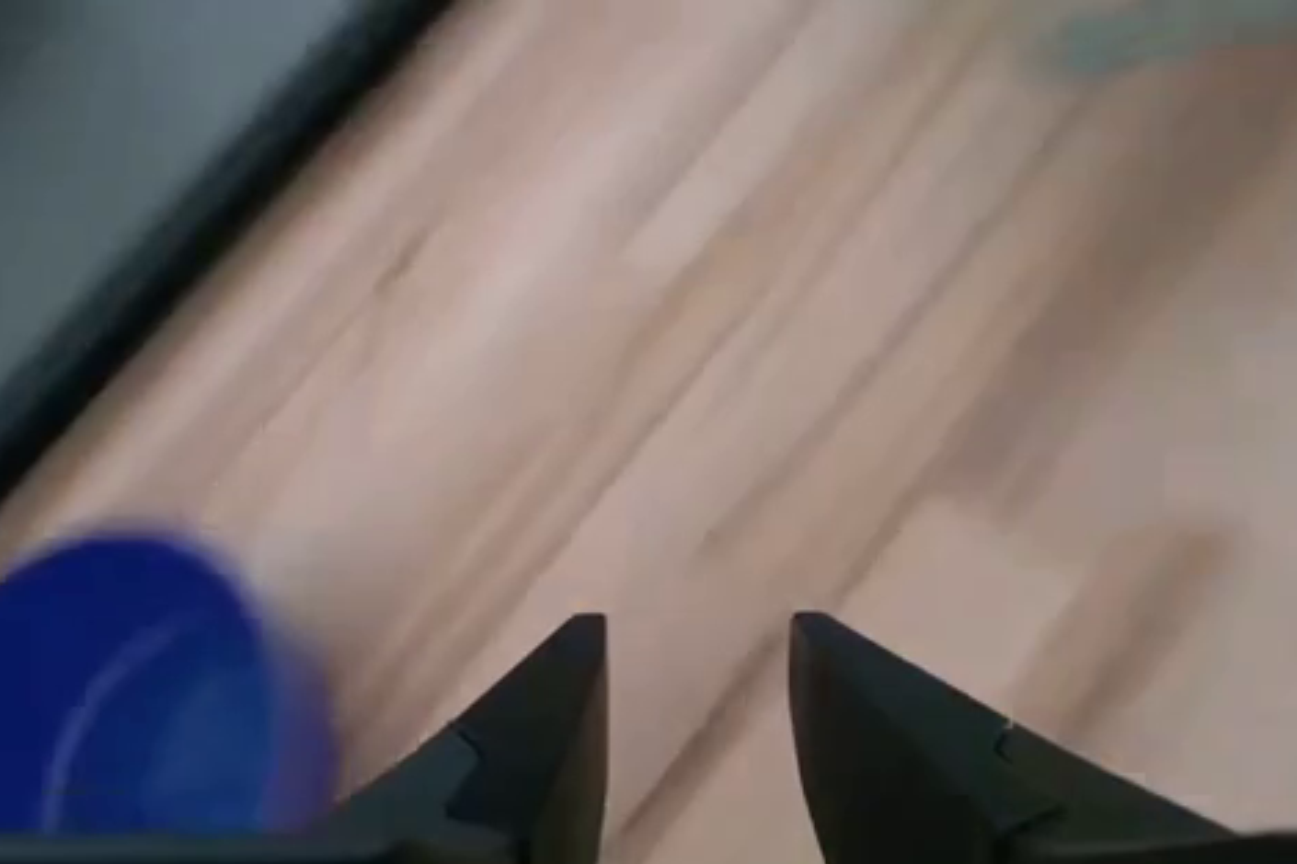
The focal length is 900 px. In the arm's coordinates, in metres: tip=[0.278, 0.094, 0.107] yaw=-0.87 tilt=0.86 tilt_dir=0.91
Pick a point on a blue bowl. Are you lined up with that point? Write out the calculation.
Blue bowl: at (109, 708)
Going straight down, the gripper lands at: (785, 808)
Gap right in the picture ≈ -0.194 m
Gap up in the picture ≈ 0.035 m
Picture right, in the arm's axes = (cos(yaw), sin(yaw)) = (cos(-0.87), sin(-0.87)) = (0.645, -0.764)
Picture up, in the arm's axes = (-sin(yaw), cos(yaw)) = (0.764, 0.645)
Move = gap right × picture right + gap up × picture up = -0.194 × (0.645, -0.764) + 0.035 × (0.764, 0.645) = (-0.098, 0.171) m
Goal = tip + move = (0.278, 0.094) + (-0.098, 0.171) = (0.180, 0.265) m
Length of the move = √((-0.098)² + 0.171²) = 0.197 m
Lined up (within 0.02 m)? 0.197 ≥ 0.02, so no
